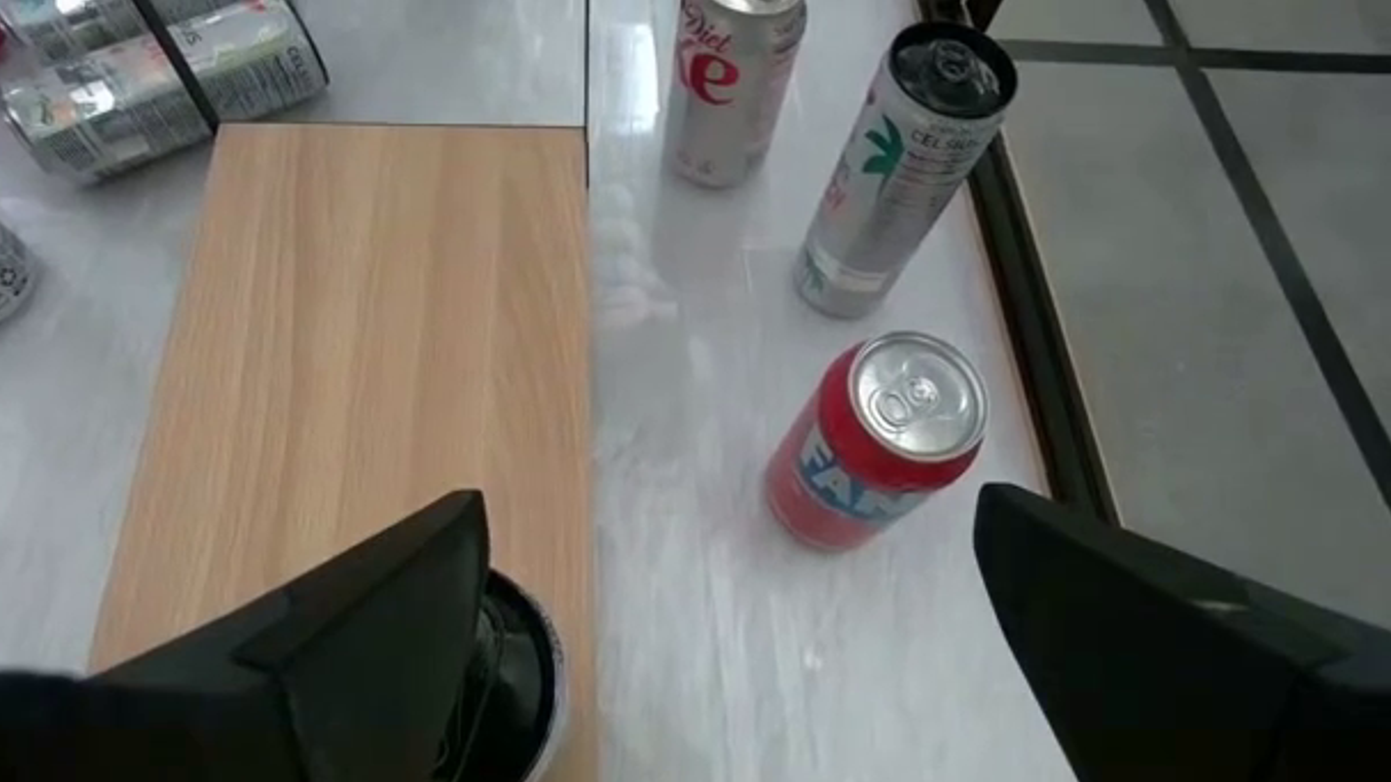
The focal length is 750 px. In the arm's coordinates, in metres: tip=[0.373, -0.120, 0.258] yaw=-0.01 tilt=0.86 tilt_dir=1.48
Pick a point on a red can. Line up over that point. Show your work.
Red can: pixel (883, 439)
Where the gripper would land: (635, 721)
Offset right in the picture ≈ 0.082 m
Offset up in the picture ≈ 0.085 m
Picture right, in the arm's axes = (cos(yaw), sin(yaw)) = (cos(-0.01), sin(-0.01)) = (1.000, -0.010)
Picture up, in the arm's axes = (-sin(yaw), cos(yaw)) = (0.010, 1.000)
Move = offset right · picture right + offset up · picture up = 0.082 · (1.000, -0.010) + 0.085 · (0.010, 1.000) = (0.083, 0.084) m
Target = tip + move = (0.373, -0.120) + (0.083, 0.084) = (0.456, -0.036) m
Distance to move = √(0.083² + 0.084²) = 0.118 m
Lined up before the move (within 0.02 m)? 0.118 ≥ 0.02, so no
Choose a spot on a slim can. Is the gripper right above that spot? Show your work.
Slim can: pixel (945, 85)
Where the gripper would land: (635, 721)
Offset right in the picture ≈ 0.113 m
Offset up in the picture ≈ 0.225 m
Picture right, in the arm's axes = (cos(yaw), sin(yaw)) = (cos(-0.01), sin(-0.01)) = (1.000, -0.010)
Picture up, in the arm's axes = (-sin(yaw), cos(yaw)) = (0.010, 1.000)
Move = offset right · picture right + offset up · picture up = 0.113 · (1.000, -0.010) + 0.225 · (0.010, 1.000) = (0.115, 0.224) m
Target = tip + move = (0.373, -0.120) + (0.115, 0.224) = (0.488, 0.104) m
Distance to move = √(0.115² + 0.224²) = 0.252 m
Lined up (within 0.02 m)? 0.252 ≥ 0.02, so no
